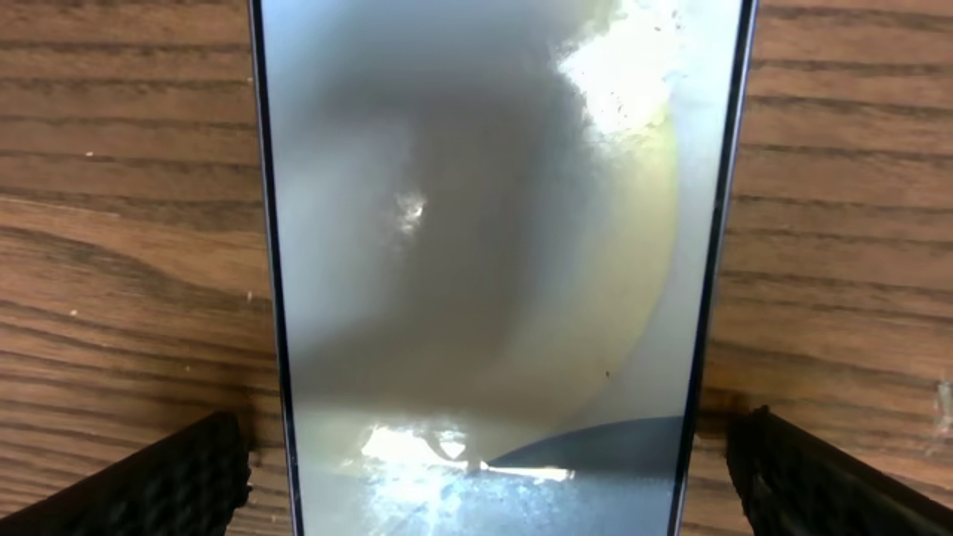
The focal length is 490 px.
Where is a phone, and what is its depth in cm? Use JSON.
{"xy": [501, 133], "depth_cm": 8.4}
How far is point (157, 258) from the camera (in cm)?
9.0
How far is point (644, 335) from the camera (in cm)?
9.3
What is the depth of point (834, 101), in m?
0.082
